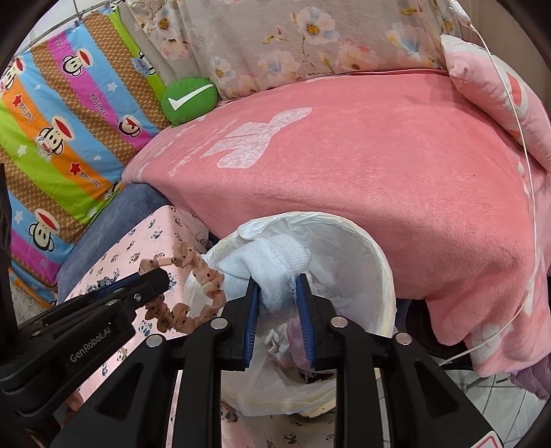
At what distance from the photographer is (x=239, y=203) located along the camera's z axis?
386 millimetres

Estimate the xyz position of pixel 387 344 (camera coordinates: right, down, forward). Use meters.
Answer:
(0.044, 0.044, 0.067)

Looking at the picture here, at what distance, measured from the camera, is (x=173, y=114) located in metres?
1.010

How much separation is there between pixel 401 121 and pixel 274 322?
38.6 centimetres

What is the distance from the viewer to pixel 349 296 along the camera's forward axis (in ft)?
1.173

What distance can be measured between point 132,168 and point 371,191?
42.39 inches

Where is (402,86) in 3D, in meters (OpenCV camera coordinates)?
(0.341, -0.397, 0.405)

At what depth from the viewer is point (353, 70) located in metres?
0.611

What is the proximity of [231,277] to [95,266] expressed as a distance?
63.2 cm

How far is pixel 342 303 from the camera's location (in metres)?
0.376

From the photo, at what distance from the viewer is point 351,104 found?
0.412 meters

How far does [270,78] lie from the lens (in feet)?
2.681

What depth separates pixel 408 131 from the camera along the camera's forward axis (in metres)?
0.279

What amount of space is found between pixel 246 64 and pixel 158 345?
3.699ft

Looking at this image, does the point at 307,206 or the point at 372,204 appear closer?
the point at 372,204

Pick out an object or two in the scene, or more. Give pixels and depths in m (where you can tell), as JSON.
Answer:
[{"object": "white sock", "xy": [276, 265], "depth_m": 0.113}, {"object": "scrunchie", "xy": [208, 289]}]

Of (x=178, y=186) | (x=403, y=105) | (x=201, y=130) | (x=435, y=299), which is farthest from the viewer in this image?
(x=201, y=130)

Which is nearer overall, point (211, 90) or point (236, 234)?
point (236, 234)
